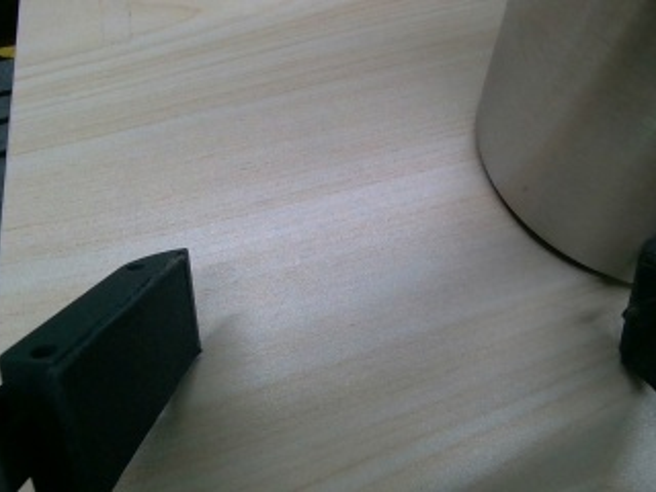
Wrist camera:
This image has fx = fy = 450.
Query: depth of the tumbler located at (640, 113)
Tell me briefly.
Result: The depth is 3.0 inches.
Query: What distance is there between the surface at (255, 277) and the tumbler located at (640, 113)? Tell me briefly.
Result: About 3.8 inches, straight-line.
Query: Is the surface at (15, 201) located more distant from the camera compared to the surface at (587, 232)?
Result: yep
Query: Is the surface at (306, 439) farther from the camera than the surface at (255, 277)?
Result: nope
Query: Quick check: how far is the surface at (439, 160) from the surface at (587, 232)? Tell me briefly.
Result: It's about 2.0 inches.
